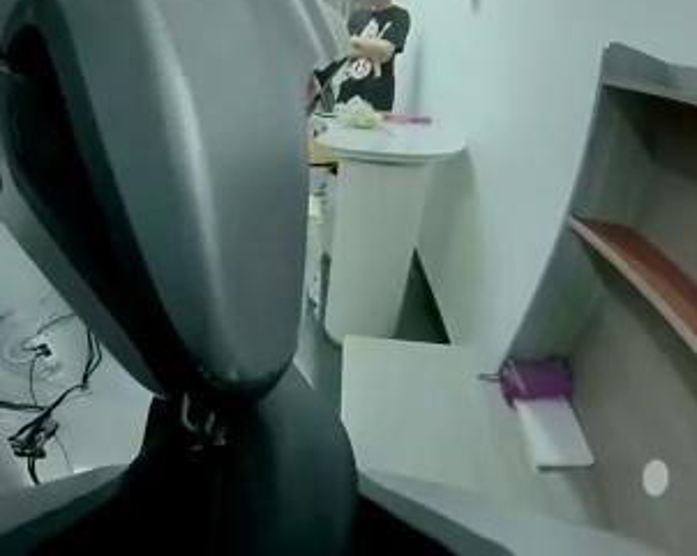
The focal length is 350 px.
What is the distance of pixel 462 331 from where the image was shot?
4.348 feet

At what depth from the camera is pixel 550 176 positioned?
835 mm

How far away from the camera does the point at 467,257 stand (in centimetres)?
135.1

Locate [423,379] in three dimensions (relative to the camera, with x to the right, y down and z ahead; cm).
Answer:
(15.3, 19.7, 69.6)

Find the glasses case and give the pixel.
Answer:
(538, 379)

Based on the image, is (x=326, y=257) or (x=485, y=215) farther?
(x=326, y=257)

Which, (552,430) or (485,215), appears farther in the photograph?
(485,215)

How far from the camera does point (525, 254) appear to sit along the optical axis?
94.5cm

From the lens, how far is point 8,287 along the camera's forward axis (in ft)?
4.439

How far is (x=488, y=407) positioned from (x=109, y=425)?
108.9 centimetres

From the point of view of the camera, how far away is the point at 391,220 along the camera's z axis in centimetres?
116.5

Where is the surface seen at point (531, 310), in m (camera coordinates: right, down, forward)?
(0.340, 0.056, 0.648)

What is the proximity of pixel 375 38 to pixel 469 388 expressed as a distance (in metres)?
2.036

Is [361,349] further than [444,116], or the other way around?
[444,116]

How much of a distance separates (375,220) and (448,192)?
0.584m

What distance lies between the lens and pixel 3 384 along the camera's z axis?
889 mm

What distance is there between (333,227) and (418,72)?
1.441 meters

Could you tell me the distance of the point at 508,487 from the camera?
513 mm
